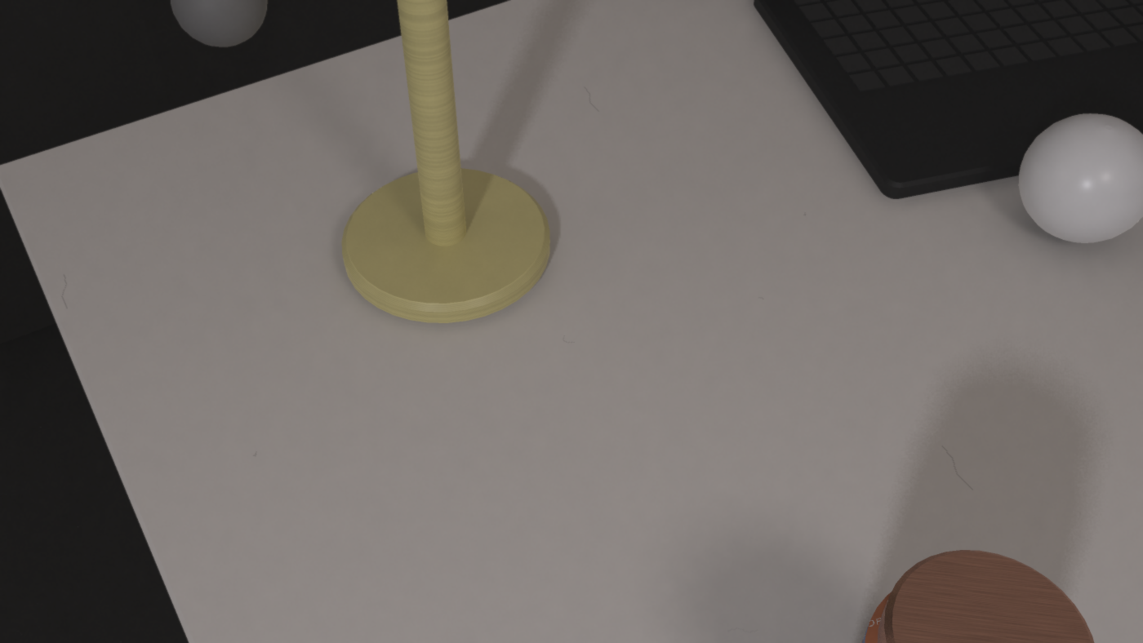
Q: Where along the depth axis is the ball at (1084,178), counting from the camera?
A: approx. 23.3 inches
Q: How far is the spot at pixel (519,231) from where the picture was taken?
A: approx. 24.4 inches
Q: For the log: distance between the spot at pixel (866,21) and the ball at (1084,178)?
A: approx. 8.4 inches
Q: Along the viewing direction, how far away is the spot at pixel (878,72)?
A: approx. 28.3 inches
Q: From the camera, how far is the spot at pixel (270,70)?
A: approx. 75.9 inches
